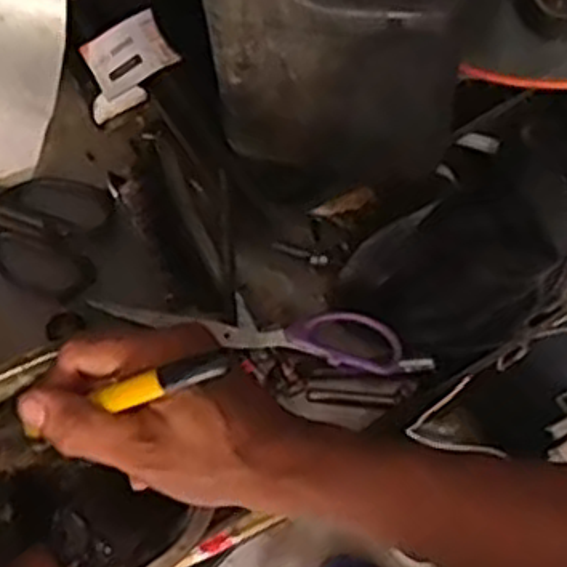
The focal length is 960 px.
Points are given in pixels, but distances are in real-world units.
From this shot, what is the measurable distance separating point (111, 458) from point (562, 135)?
1.151 feet

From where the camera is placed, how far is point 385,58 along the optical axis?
0.48m

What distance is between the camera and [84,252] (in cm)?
63.1

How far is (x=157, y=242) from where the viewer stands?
61.7 cm

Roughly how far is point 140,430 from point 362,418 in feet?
0.68

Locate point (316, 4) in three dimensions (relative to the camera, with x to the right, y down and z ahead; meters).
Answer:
(0.015, -0.135, 0.462)

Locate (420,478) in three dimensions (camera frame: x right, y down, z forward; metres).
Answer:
(0.060, 0.087, 0.443)

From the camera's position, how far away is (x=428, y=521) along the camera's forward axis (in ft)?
1.44

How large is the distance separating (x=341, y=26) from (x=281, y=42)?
3.6 cm

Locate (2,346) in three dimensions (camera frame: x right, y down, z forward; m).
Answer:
(-0.182, 0.041, 0.602)

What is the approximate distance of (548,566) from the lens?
425mm

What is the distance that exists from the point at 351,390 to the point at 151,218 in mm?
170

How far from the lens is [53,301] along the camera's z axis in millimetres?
627

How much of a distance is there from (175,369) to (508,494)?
15.6 cm

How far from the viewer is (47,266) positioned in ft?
2.06

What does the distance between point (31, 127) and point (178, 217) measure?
0.12m

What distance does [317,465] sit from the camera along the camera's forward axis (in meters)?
0.45

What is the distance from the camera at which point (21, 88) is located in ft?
2.09
